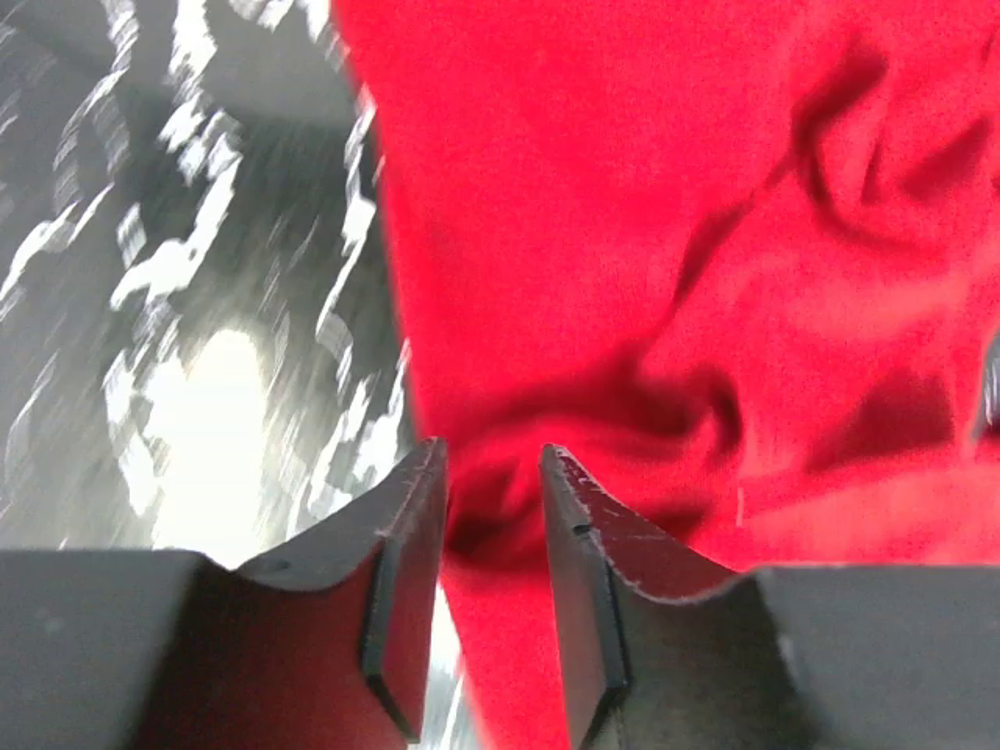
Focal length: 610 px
| distance from fingertips to the red cloth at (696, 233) | 10 centimeters. |
